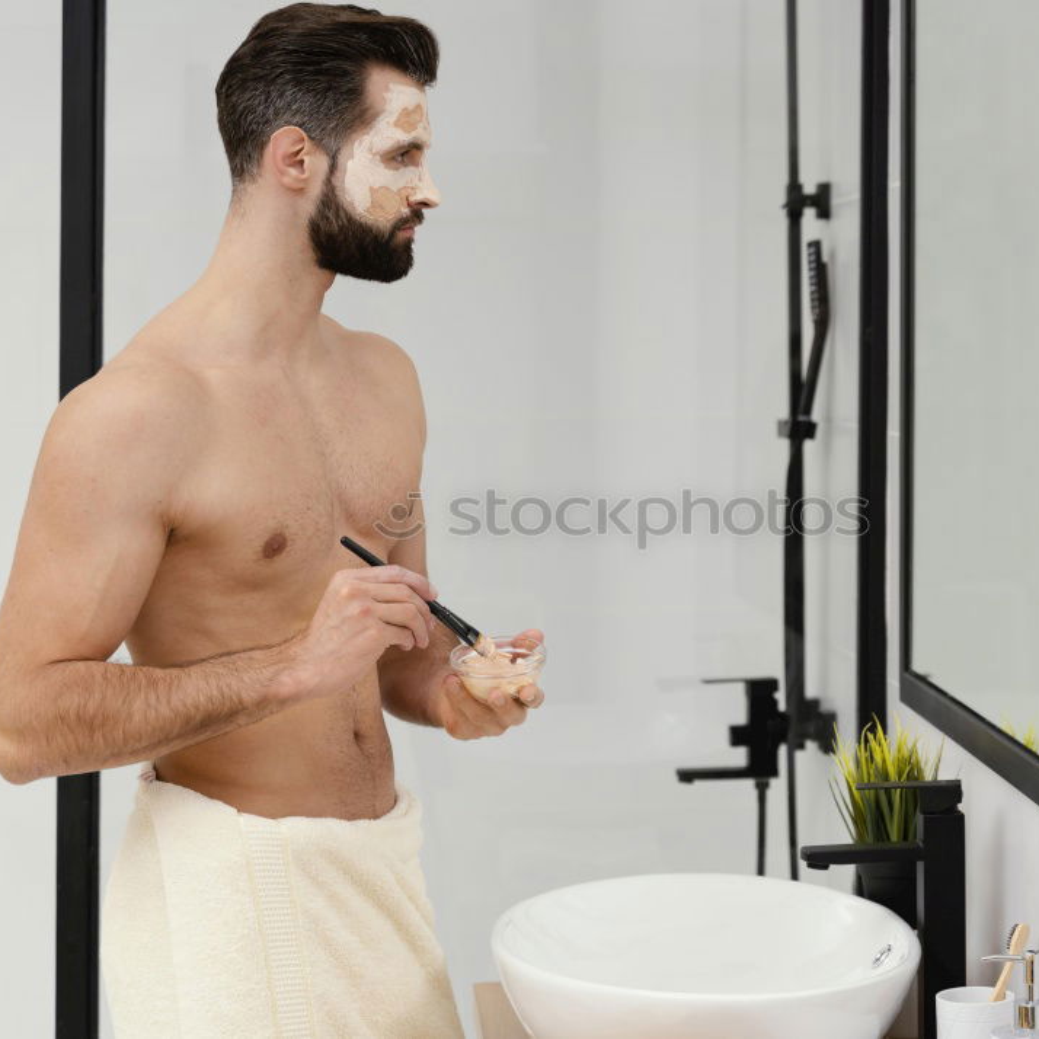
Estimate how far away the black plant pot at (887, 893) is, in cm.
156.5
